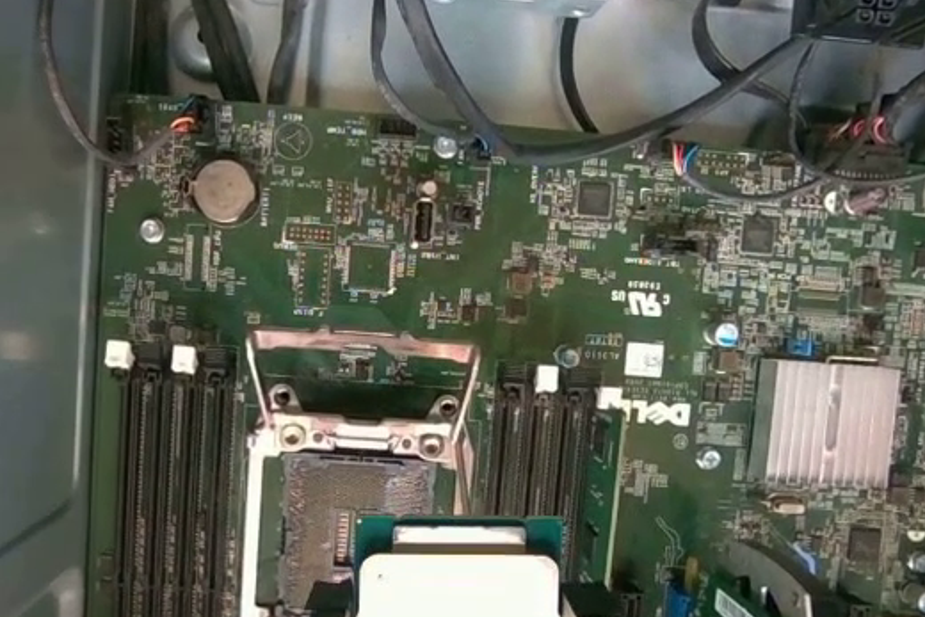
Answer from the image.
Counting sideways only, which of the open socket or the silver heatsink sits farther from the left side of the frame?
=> The silver heatsink
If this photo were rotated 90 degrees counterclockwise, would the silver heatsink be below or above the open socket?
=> Above
